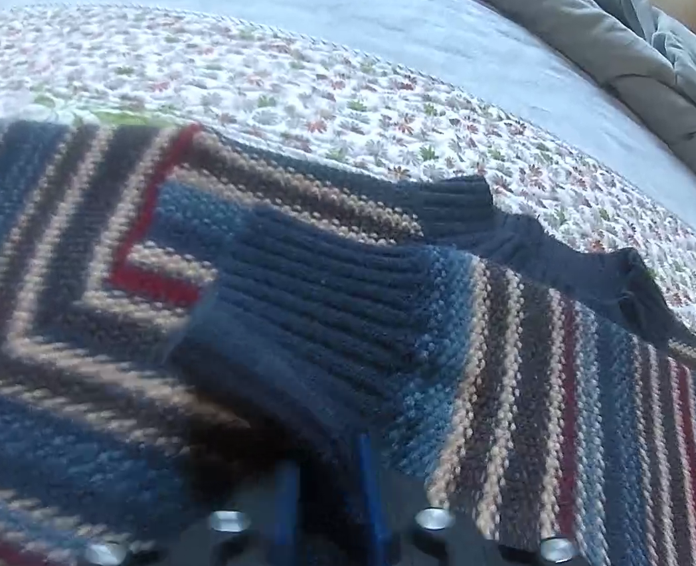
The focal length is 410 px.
The range from the camera to the spot at pixel (x=499, y=8) is 56 cm.
Comparing the spot at pixel (x=501, y=275) with the spot at pixel (x=486, y=104), the object at greater depth is the spot at pixel (x=486, y=104).
Comparing the spot at pixel (x=668, y=269) with the spot at pixel (x=84, y=237), the object at greater depth is the spot at pixel (x=668, y=269).
The spot at pixel (x=200, y=63) lies at roughly 24 cm from the camera.
The estimated depth of the spot at pixel (x=305, y=252) from the camera is 15 cm.
